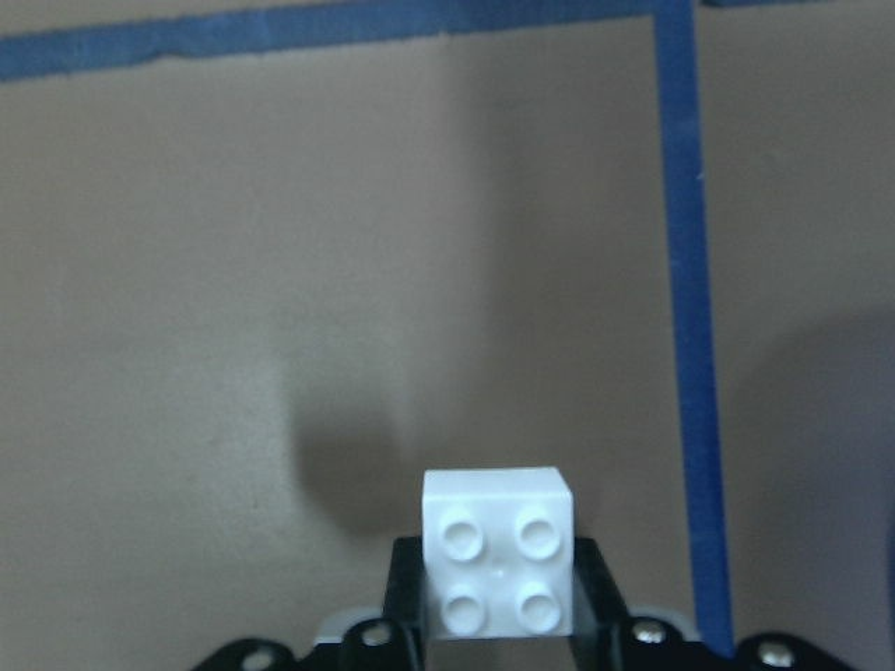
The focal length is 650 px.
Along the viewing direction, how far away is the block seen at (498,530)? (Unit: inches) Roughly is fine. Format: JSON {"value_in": 6}
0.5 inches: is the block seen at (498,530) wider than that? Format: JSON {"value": true}
